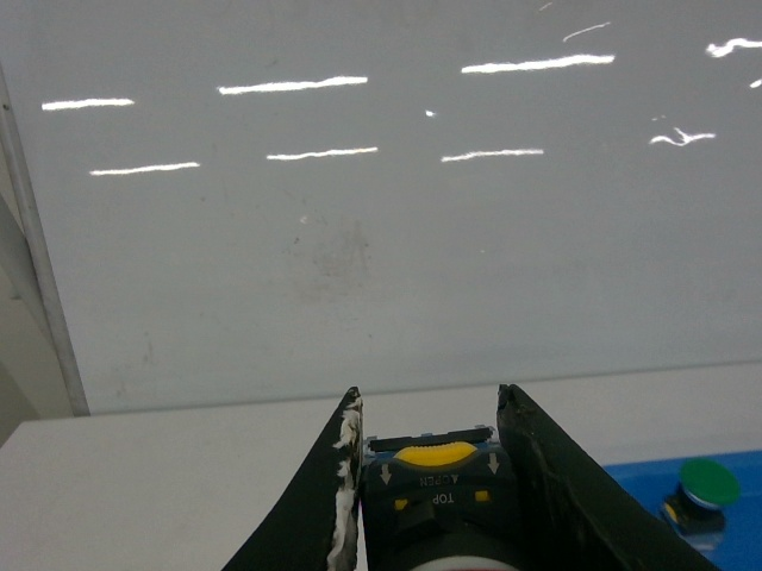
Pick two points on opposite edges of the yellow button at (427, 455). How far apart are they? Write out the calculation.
Real size: about 1.4 cm
Edge pixels: (398, 459), (474, 451)
Size in pixels = sqrt((474 - 398)^2 + (459 - 451)^2) = 76 px
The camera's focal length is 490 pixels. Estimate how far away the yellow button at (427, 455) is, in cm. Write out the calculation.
Distance from the camera = focal length * real size / size in pixels = 490 * 1.4 / 76 = 9.0 cm
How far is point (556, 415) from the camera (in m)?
0.52
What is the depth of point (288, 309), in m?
0.56
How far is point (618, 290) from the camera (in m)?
0.56
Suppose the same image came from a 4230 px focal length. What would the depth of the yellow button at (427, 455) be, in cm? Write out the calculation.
Distance from the camera = focal length * real size / size in pixels = 4230 * 1.4 / 76 = 77.9 cm
